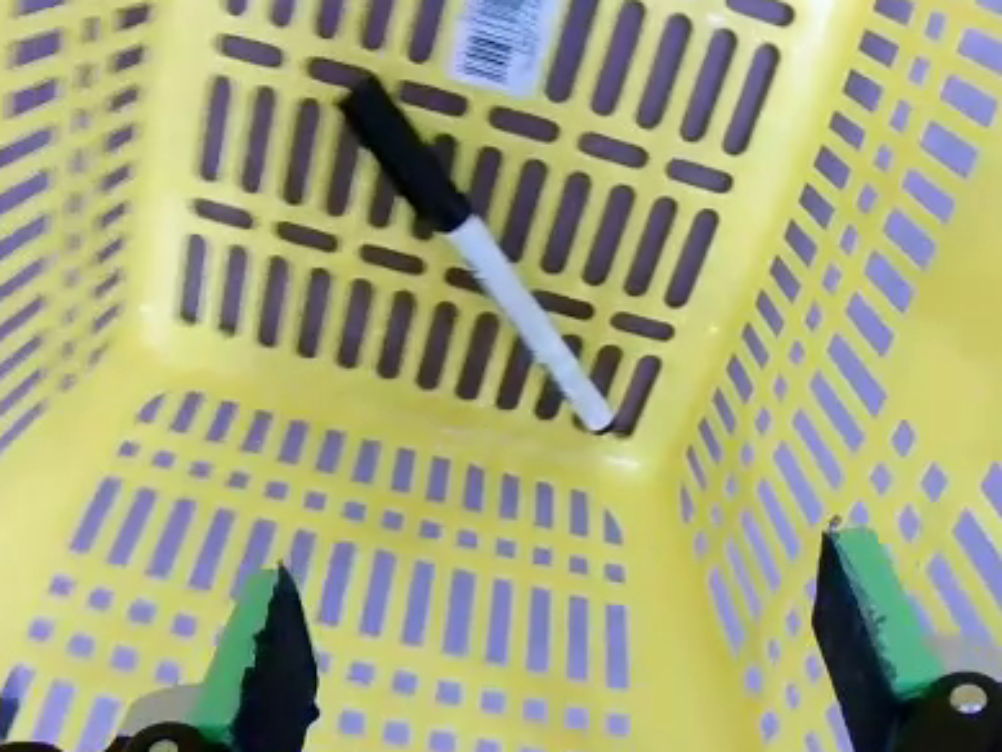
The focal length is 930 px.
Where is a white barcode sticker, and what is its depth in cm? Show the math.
Position in the image: (508, 16)
Edges: (464, 10), (551, 34)
Size in the image = sqrt((551 - 464)^2 + (34 - 10)^2) = 90 px
Physical size: about 2.5 cm
Distance = focal length * physical size / size in the image = 930 * 2.5 / 90 = 25.8 cm
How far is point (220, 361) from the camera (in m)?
0.308
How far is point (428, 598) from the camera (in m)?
0.257
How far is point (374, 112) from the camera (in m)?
0.258
